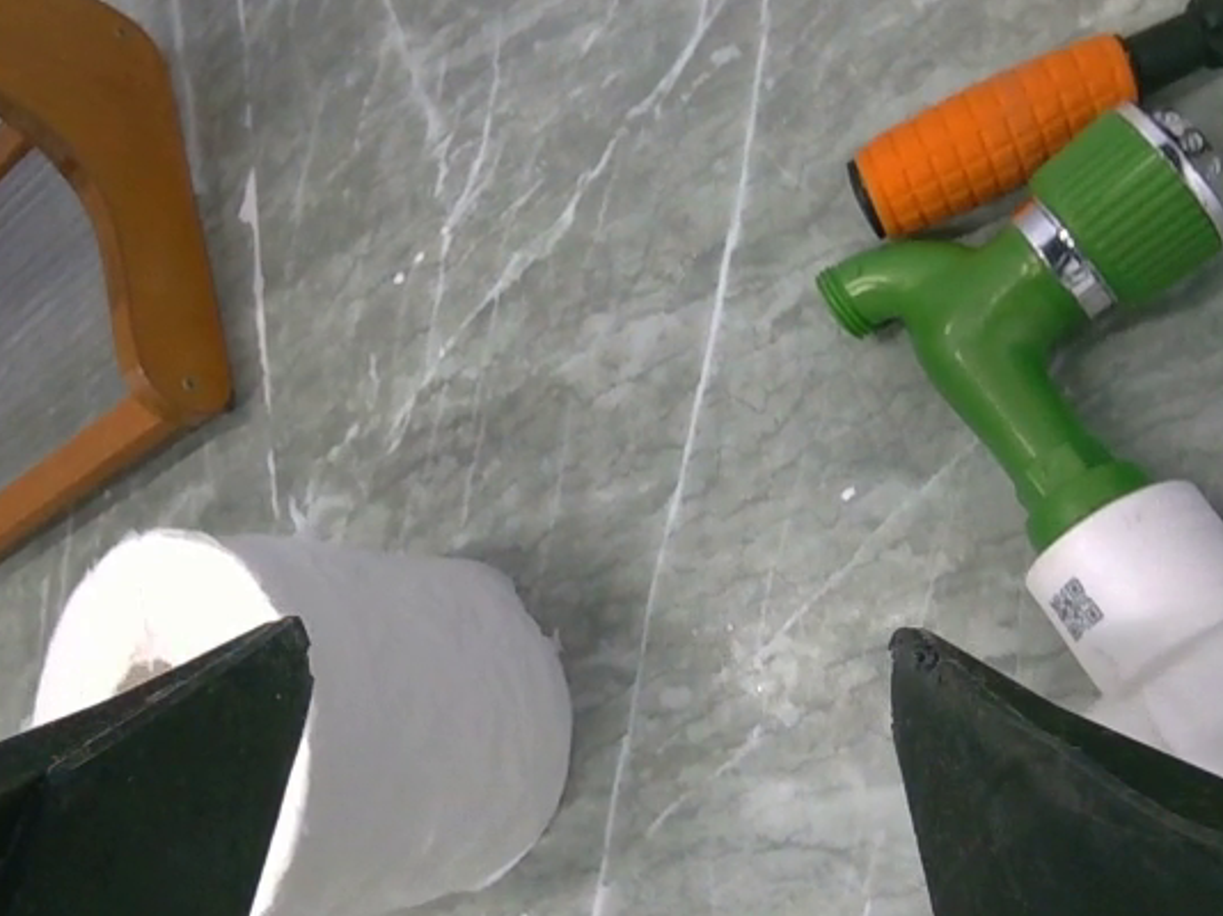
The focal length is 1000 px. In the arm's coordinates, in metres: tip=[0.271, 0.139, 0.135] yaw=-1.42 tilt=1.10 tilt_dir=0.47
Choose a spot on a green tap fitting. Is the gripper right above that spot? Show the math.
Green tap fitting: at (1121, 227)
Where the gripper would land: (862, 654)
Offset right in the picture ≈ 0.069 m
Offset up in the picture ≈ 0.087 m
Picture right, in the arm's axes = (cos(yaw), sin(yaw)) = (cos(-1.42), sin(-1.42)) = (0.150, -0.989)
Picture up, in the arm's axes = (-sin(yaw), cos(yaw)) = (0.989, 0.150)
Move = offset right * picture right + offset up * picture up = 0.069 * (0.150, -0.989) + 0.087 * (0.989, 0.150) = (0.096, -0.055) m
New position = tip + move = (0.271, 0.139) + (0.096, -0.055) = (0.367, 0.084) m
Distance to move = sqrt(0.096^2 + (-0.055)^2) = 0.111 m
Lined up (within 0.02 m)? 0.111 >= 0.02, so no
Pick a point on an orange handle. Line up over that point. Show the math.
Orange handle: at (972, 147)
Where the gripper would land: (862, 654)
Offset right in the picture ≈ 0.039 m
Offset up in the picture ≈ 0.115 m
Picture right, in the arm's axes = (cos(yaw), sin(yaw)) = (cos(-1.42), sin(-1.42)) = (0.150, -0.989)
Picture up, in the arm's axes = (-sin(yaw), cos(yaw)) = (0.989, 0.150)
Move = offset right * picture right + offset up * picture up = 0.039 * (0.150, -0.989) + 0.115 * (0.989, 0.150) = (0.120, -0.021) m
New position = tip + move = (0.271, 0.139) + (0.120, -0.021) = (0.391, 0.118) m
Distance to move = sqrt(0.120^2 + (-0.021)^2) = 0.122 m
Lined up before moving (within 0.02 m)? 0.122 >= 0.02, so no
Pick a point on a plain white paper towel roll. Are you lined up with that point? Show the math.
Plain white paper towel roll: at (431, 761)
Where the gripper would land: (862, 654)
Offset right in the picture ≈ -0.085 m
Offset up in the picture ≈ -0.026 m
Picture right, in the arm's axes = (cos(yaw), sin(yaw)) = (cos(-1.42), sin(-1.42)) = (0.150, -0.989)
Picture up, in the arm's axes = (-sin(yaw), cos(yaw)) = (0.989, 0.150)
Move = offset right * picture right + offset up * picture up = -0.085 * (0.150, -0.989) + (-0.026) * (0.989, 0.150) = (-0.038, 0.080) m
New position = tip + move = (0.271, 0.139) + (-0.038, 0.080) = (0.233, 0.219) m
Distance to move = sqrt((-0.038)^2 + 0.080^2) = 0.089 m
Lined up (within 0.02 m)? 0.089 >= 0.02, so no
